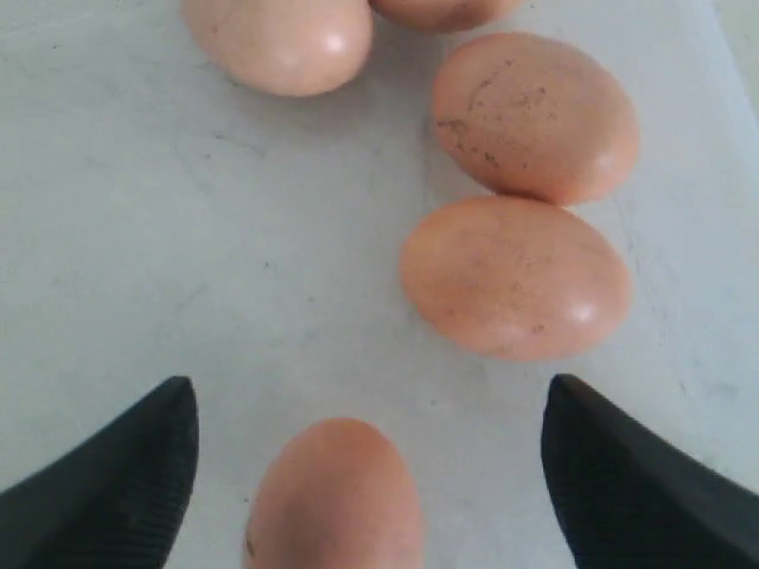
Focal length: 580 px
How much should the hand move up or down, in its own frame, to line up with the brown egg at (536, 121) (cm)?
5.4 cm up
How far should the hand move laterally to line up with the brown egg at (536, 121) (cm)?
4.0 cm to the right
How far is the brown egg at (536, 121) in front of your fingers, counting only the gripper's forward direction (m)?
0.043 m
